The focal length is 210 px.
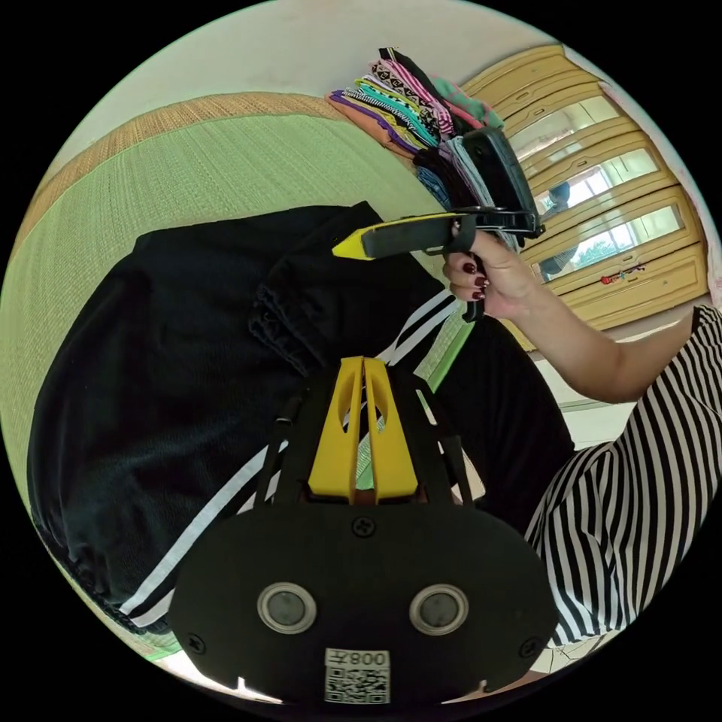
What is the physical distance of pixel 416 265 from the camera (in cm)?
42.3

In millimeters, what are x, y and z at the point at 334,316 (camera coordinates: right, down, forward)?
(-44, -71, 287)

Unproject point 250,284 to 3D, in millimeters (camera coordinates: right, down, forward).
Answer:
(-152, -109, 243)

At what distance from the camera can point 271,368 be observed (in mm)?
240

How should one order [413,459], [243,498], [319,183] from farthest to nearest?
[319,183]
[243,498]
[413,459]

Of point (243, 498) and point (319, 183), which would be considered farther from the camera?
point (319, 183)

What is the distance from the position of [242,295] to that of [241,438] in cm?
17.5

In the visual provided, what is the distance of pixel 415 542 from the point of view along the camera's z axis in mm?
42

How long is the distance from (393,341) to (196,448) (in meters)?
0.31

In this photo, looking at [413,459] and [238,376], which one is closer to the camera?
[413,459]

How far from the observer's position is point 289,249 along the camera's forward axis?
0.28 meters

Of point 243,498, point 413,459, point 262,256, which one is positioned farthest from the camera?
point 262,256

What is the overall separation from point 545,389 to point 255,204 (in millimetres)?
725

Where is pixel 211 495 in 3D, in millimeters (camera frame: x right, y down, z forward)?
(-167, 139, 166)

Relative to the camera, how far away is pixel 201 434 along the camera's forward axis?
0.590 feet

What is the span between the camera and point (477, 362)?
0.46m

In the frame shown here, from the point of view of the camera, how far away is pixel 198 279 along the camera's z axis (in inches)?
8.10

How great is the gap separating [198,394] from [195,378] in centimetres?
1.9

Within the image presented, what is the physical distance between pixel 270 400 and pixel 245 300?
13.1 cm

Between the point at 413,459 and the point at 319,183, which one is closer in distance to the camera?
the point at 413,459

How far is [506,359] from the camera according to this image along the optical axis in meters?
0.45

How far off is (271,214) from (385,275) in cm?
22.8

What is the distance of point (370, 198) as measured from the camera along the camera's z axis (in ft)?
1.42
